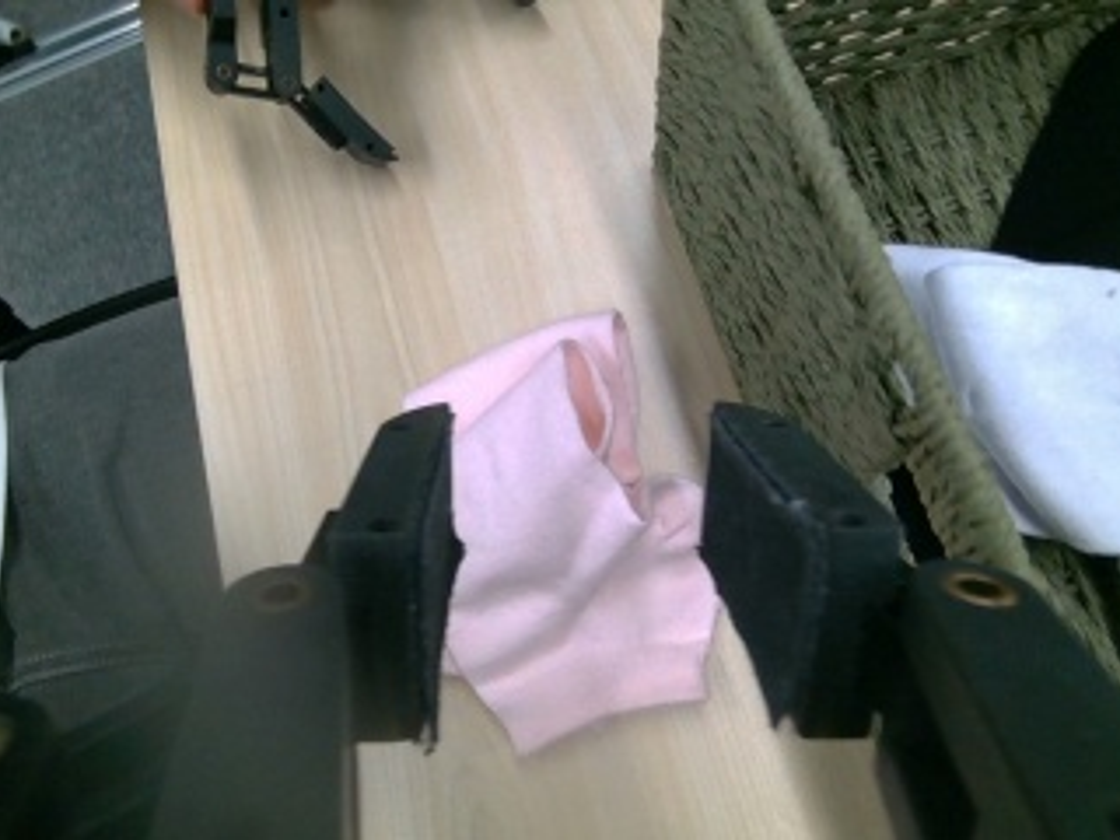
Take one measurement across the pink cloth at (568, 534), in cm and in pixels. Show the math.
Actual span ≈ 12.5 cm
Edges: (535, 335), (599, 718)
Apparent span = sqrt((599 - 535)^2 + (718 - 335)^2) = 388 px
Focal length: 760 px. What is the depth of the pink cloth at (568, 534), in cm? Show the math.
Depth = focal length * actual span / apparent span = 760 * 12.5 / 388 = 24.5 cm
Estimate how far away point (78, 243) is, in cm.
115.2
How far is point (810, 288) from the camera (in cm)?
17.5
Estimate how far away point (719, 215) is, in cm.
22.8
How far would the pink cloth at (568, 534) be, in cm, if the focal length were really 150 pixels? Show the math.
Depth = focal length * actual span / apparent span = 150 * 12.5 / 388 = 4.8 cm
